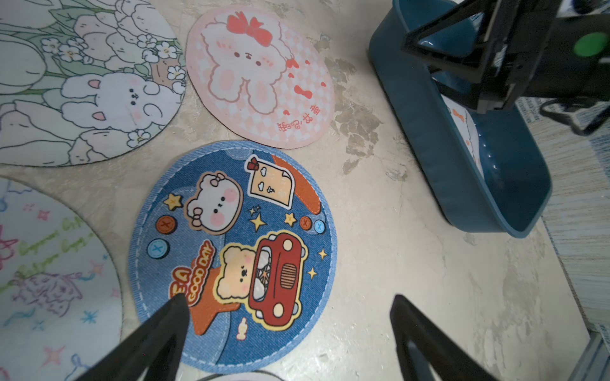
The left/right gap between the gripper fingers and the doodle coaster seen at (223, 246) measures 60 mm left.
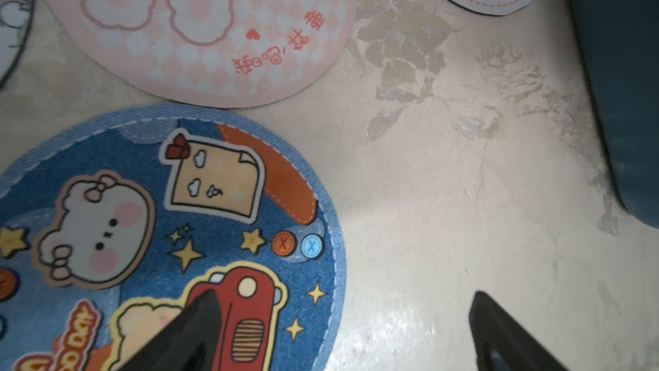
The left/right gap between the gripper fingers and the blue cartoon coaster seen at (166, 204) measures 96 mm left.
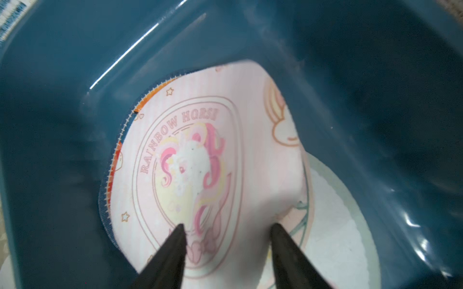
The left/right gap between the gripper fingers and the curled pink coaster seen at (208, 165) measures 17 mm left.
